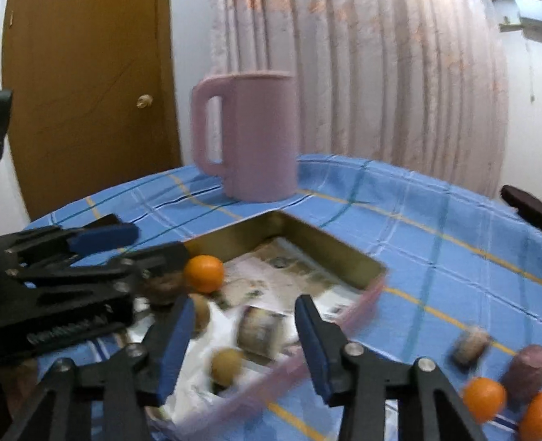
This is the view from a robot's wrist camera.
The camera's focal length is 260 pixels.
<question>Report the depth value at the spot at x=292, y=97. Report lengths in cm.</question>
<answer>37.5</answer>
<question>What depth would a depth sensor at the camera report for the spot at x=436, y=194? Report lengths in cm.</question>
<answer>34.0</answer>
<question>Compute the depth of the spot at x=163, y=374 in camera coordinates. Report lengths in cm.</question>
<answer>6.3</answer>
